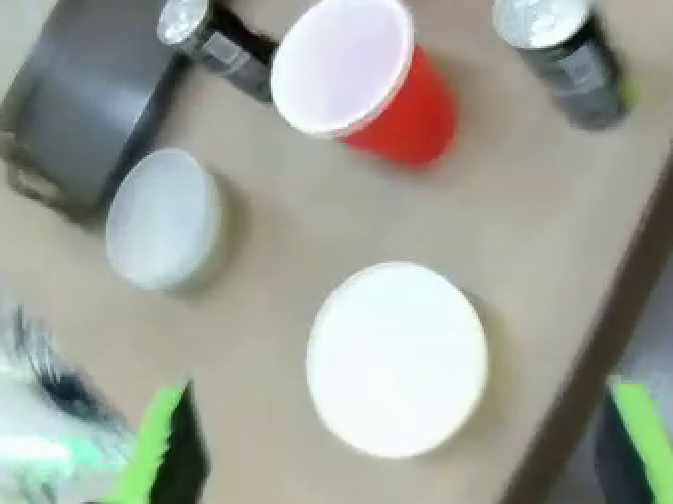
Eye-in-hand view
Q1. Determine the distance from the surface at (189,91) to the surface at (91,75). Give it in millimetres. Roughly is fine. Format: JSON
A1. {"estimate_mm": 172}

Q2. Less than 480 mm from the camera: is that where the surface at (91,75) is? Format: JSON
A2. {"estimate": false}

Q3. How far away from the viewer does the surface at (189,91) sit? Give it in millimetres. Roughly is fine. Format: JSON
A3. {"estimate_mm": 694}

Q4. How do the surface at (593,332) and the surface at (117,330) compare, which is closer to the camera? Format: JSON
A4. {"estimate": "surface at (593,332)"}

Q5. How far off is the surface at (667,71) from whoever took this picture? Give it in millimetres. Roughly is fine. Format: JSON
A5. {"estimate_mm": 416}

Q6. what is distance of the surface at (236,49) to the camera
Give it in millimetres. Roughly is fine. Format: JSON
A6. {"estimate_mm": 537}

Q7. What's the distance to the surface at (577,215) from the camera position? Give it in millimetres. Roughly is fine. Format: JSON
A7. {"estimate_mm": 433}

